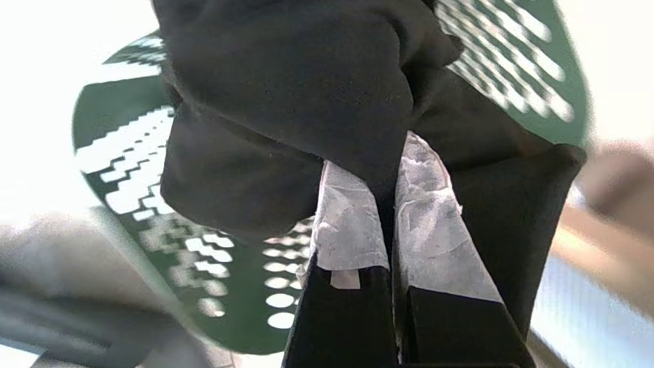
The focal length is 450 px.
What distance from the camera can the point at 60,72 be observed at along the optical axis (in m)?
0.576

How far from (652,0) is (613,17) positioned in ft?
0.226

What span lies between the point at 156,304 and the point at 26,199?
23.0cm

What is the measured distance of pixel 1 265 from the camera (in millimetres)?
622

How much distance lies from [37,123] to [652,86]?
990 millimetres

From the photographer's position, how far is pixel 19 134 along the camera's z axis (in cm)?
58.6

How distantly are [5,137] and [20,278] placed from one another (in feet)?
0.624

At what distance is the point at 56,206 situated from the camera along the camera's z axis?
2.020ft

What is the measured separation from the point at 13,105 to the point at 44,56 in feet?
0.236

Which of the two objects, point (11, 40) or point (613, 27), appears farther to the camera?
point (613, 27)

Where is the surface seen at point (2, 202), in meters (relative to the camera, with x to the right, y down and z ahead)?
(-0.413, 0.023, 0.602)

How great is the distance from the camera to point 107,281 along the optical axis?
0.656 metres

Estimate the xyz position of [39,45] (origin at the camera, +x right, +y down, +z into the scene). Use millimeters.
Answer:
(-349, -168, 564)

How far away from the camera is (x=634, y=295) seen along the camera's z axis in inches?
15.29

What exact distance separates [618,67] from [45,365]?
92.5 centimetres

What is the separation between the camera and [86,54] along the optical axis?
1.887 feet

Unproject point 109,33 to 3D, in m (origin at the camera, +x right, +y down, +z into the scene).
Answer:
(-0.269, -0.187, 0.574)

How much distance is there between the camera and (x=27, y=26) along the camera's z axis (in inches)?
21.91

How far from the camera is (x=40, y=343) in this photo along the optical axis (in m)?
0.478
